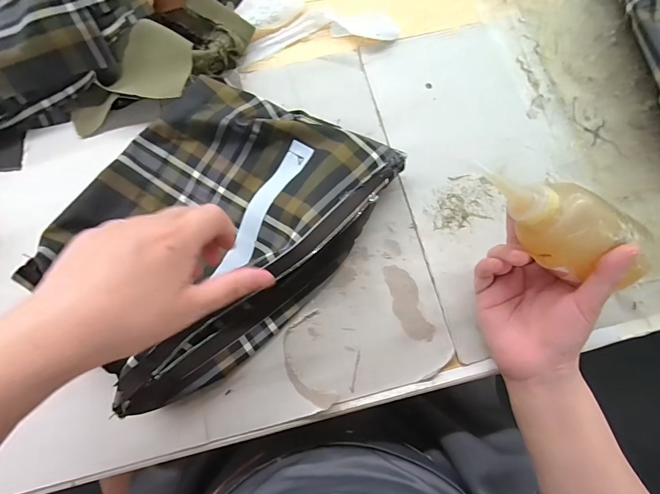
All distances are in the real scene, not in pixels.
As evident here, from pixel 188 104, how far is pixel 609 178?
429 mm

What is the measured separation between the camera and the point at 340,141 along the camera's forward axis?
33.3cm

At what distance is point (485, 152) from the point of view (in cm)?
38.6

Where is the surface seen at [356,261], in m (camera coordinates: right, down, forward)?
(0.026, 0.014, 0.352)

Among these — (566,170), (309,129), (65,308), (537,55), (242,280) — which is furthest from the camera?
(537,55)

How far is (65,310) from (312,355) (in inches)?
7.78

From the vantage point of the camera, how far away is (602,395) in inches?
63.22

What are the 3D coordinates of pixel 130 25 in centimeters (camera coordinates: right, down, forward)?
(-20.3, -22.5, 37.0)

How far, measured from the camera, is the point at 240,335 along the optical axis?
325 mm

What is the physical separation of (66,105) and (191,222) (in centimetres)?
28.7

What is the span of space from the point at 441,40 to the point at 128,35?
0.343m

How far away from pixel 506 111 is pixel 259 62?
11.24 inches

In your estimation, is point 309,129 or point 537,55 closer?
point 309,129

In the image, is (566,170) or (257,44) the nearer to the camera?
(566,170)

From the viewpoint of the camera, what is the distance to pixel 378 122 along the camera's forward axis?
1.290 ft

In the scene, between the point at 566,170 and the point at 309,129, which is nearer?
the point at 309,129

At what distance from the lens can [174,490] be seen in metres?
0.398

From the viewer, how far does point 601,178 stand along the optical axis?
1.209 feet

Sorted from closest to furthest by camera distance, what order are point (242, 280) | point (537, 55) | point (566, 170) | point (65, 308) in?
point (65, 308), point (242, 280), point (566, 170), point (537, 55)

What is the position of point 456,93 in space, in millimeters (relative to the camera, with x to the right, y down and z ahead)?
(142, -173, 405)

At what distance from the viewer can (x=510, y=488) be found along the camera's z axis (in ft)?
1.214

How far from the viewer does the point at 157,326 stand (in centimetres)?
20.7

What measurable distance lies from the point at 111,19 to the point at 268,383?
0.394 m
